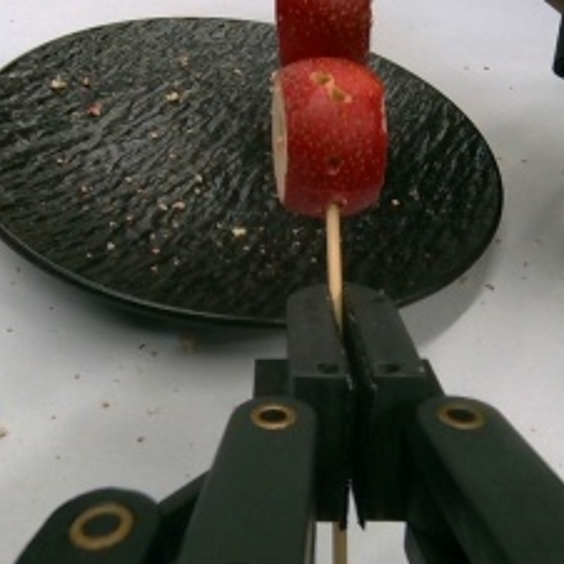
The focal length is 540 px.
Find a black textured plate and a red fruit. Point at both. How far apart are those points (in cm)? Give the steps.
Black textured plate: at (116, 145), depth ≈ 21.8 cm
Red fruit: at (328, 108), depth ≈ 9.4 cm
Gap in the image plane ≈ 8.0 cm
Depth gap = 21.8 - 9.4 = 12.4 cm
Distance = sqrt(gap in the image plane^2 + depth gap^2) = sqrt(8.0^2 + 12.4^2) = 14.8 cm
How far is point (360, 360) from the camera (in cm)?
8.2
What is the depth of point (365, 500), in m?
0.079
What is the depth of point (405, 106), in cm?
26.0
